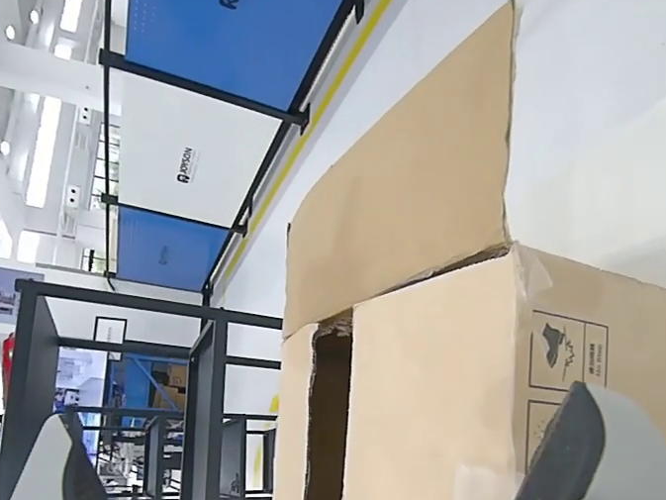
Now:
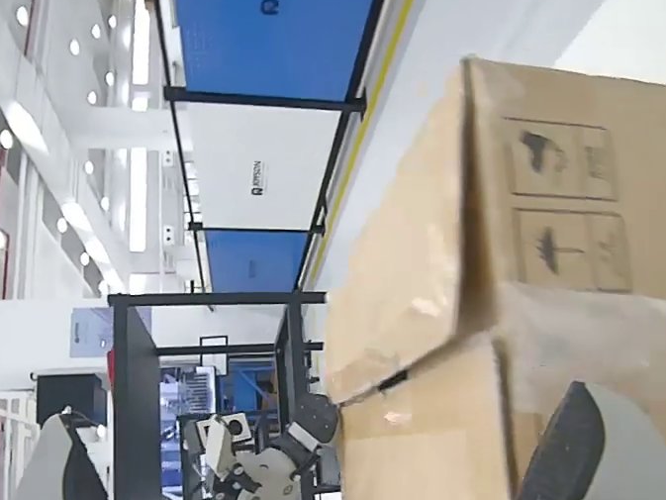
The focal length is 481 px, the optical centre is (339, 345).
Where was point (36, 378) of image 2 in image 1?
out of view
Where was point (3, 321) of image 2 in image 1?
out of view
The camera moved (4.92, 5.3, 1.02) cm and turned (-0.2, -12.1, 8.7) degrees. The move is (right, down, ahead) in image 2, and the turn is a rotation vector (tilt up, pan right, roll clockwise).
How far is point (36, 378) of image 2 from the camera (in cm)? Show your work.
In image 1: out of view, so can't triangulate
Estimated depth ≈ 306.3 cm
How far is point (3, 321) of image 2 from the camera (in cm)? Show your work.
In image 1: out of view, so can't triangulate
Estimated depth ≈ 309.7 cm
